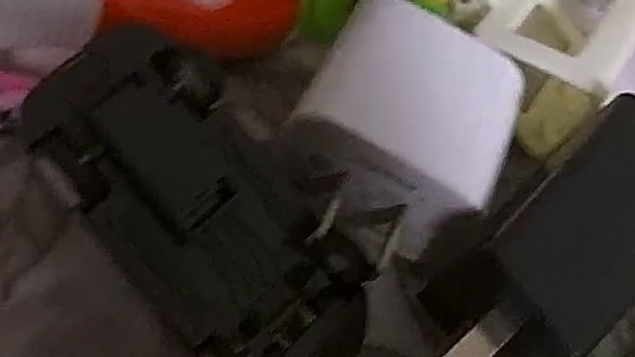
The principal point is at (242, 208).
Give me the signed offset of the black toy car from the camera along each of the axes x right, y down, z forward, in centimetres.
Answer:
(-0.7, -0.2, 10.7)
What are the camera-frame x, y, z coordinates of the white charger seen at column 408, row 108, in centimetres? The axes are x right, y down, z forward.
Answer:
(2.8, -2.5, 11.4)
